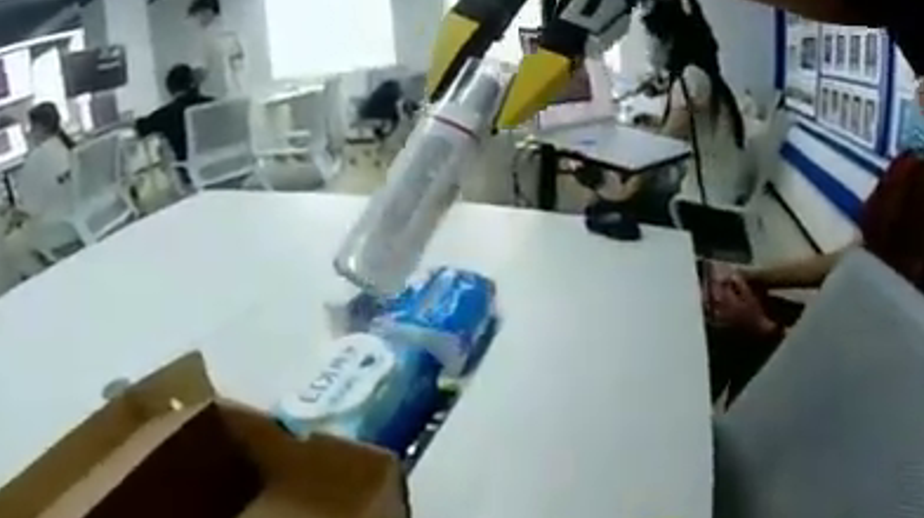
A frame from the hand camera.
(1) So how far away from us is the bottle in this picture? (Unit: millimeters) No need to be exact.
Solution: 204mm
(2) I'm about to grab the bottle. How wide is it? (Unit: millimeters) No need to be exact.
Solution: 29mm
